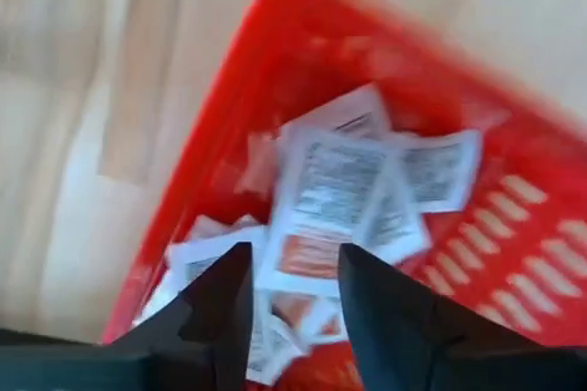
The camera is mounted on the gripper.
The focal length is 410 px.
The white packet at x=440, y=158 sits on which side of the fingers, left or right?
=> right
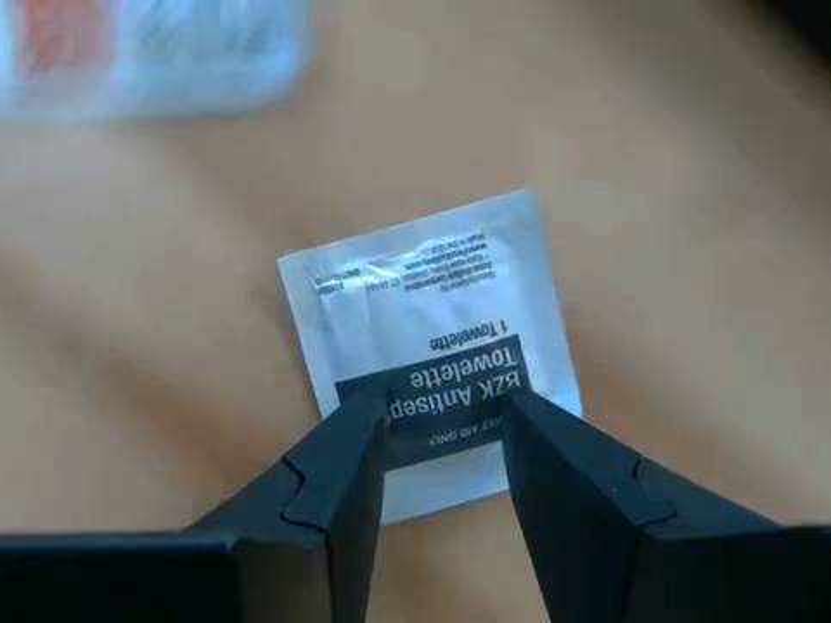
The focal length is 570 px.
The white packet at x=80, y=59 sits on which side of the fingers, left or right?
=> left
